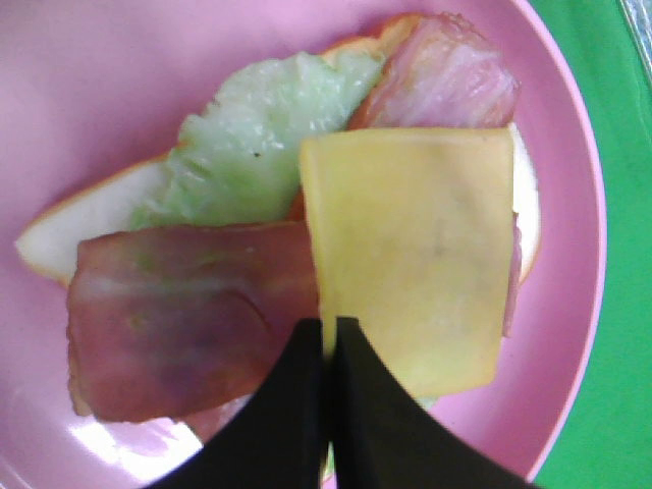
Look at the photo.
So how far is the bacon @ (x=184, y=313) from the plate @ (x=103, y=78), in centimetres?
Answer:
I'd say 6.6 centimetres.
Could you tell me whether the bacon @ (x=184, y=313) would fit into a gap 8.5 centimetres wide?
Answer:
yes
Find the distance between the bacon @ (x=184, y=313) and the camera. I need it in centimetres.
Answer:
11.0 centimetres.
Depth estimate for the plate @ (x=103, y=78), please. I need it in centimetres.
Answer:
Roughly 13.1 centimetres from the viewpoint.
